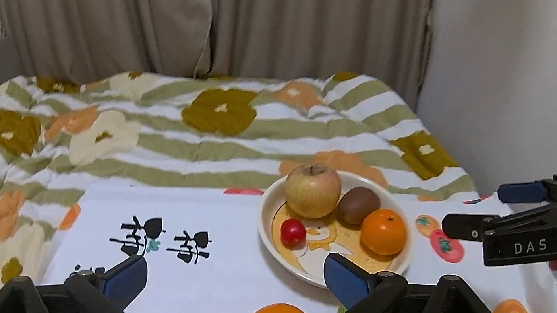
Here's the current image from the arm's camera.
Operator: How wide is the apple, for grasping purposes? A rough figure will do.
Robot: Something like 7 centimetres.
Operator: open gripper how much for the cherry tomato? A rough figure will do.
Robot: I'd estimate 3 centimetres.
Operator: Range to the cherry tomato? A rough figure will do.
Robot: Roughly 33 centimetres from the viewpoint.
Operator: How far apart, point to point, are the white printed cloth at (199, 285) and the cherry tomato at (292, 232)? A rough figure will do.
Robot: Just about 12 centimetres.
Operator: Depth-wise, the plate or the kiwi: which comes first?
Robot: The plate is the nearer one.
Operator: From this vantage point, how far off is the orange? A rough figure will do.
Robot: The depth is 31 centimetres.
